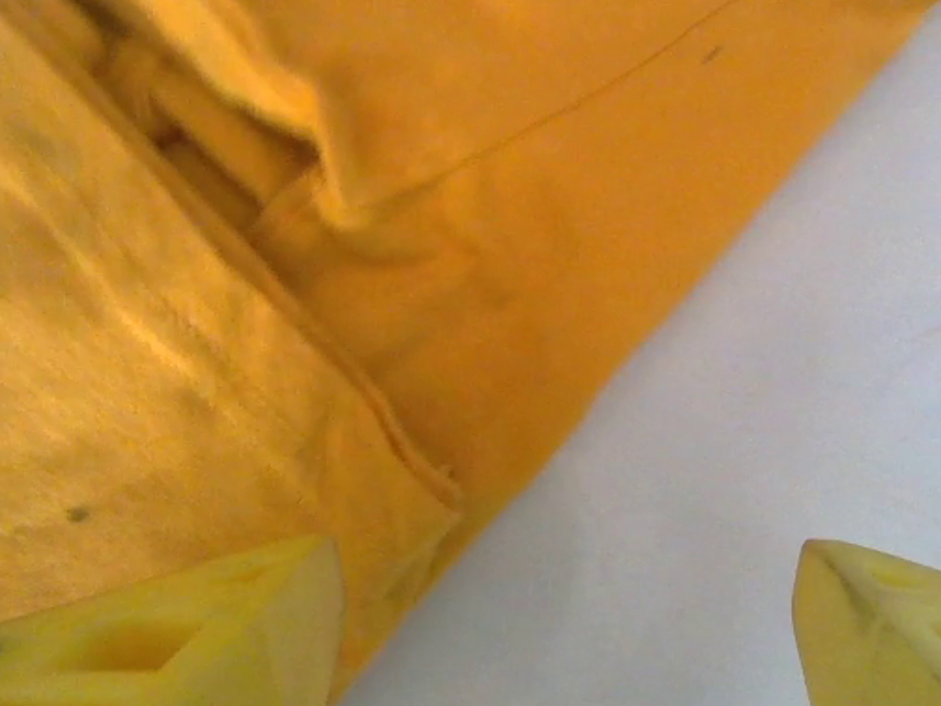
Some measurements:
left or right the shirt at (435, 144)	left
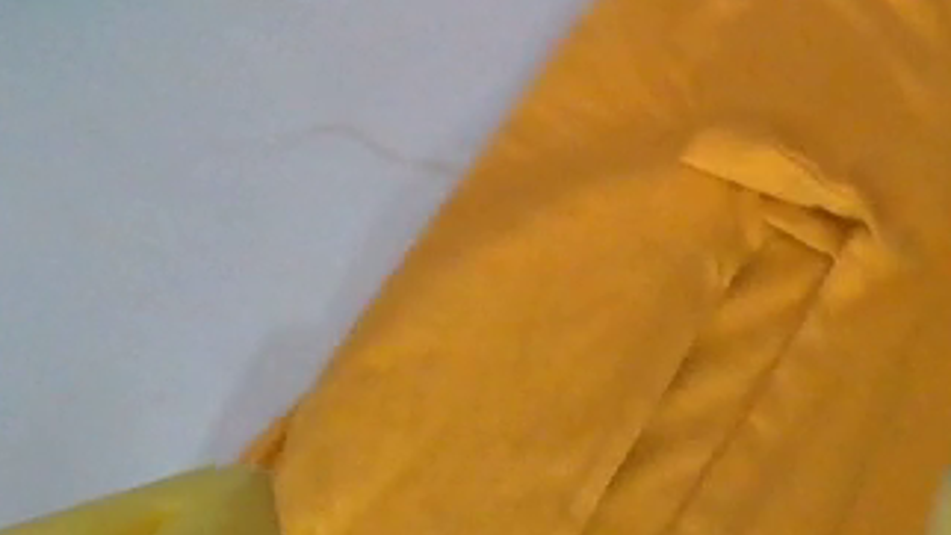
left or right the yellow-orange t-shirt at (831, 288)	right
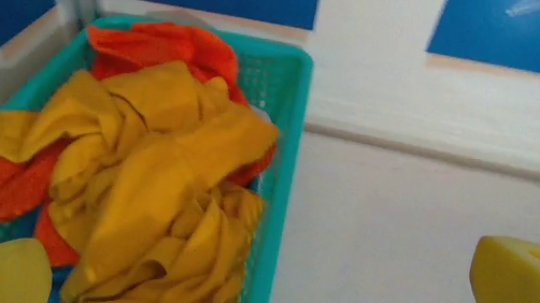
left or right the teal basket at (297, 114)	right
